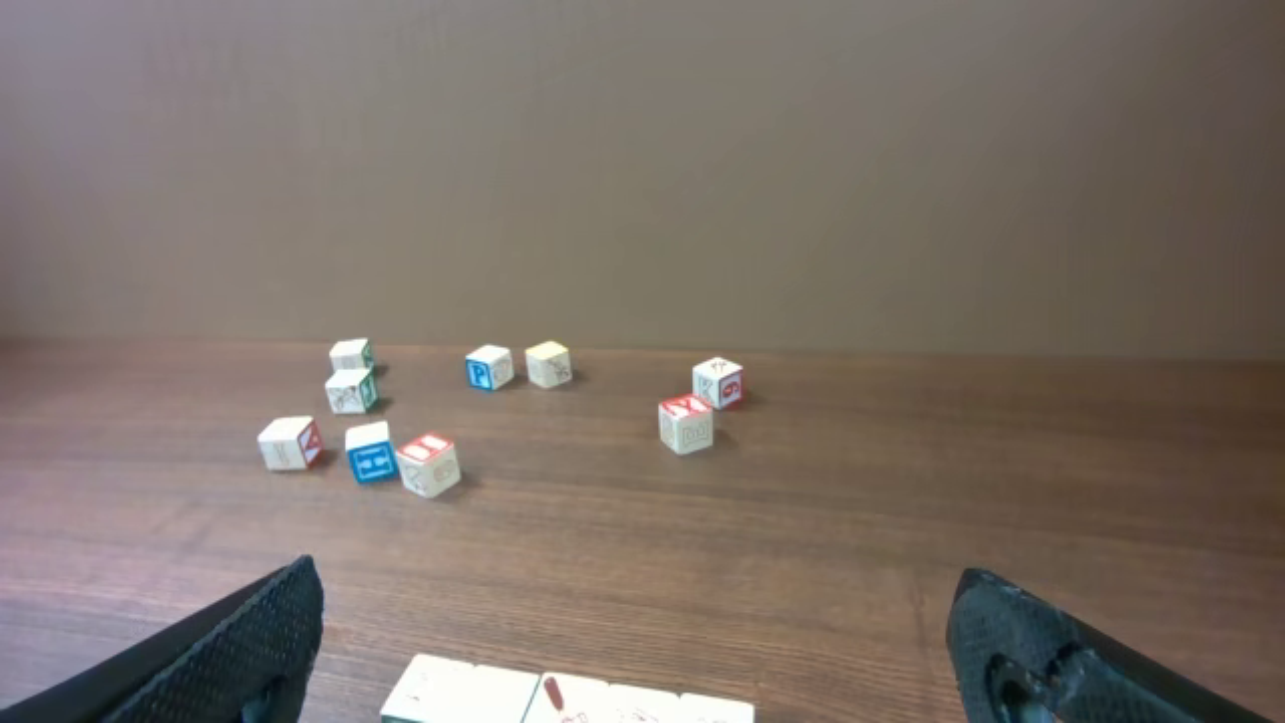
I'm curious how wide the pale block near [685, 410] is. approx. 1.4 inches
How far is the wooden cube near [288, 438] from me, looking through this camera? approx. 18.9 inches
